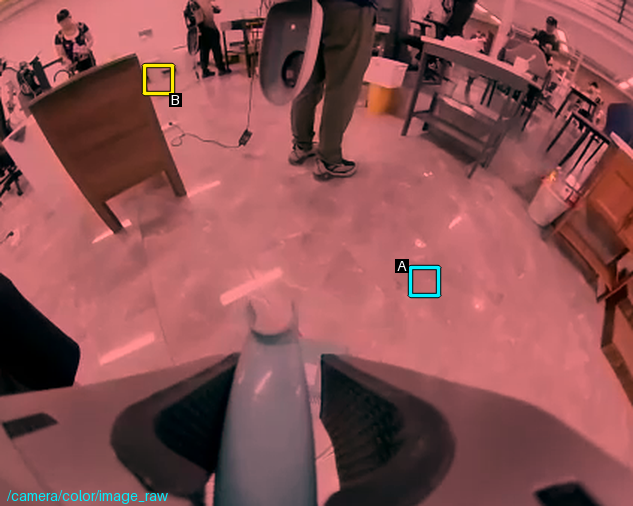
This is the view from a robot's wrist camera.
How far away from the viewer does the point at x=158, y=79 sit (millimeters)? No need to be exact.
The camera is 3098 millimetres from the point at x=158, y=79.
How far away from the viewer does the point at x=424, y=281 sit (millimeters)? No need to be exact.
Approximately 922 millimetres.
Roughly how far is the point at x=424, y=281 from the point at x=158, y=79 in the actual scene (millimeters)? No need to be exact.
It comes to 5416 millimetres.
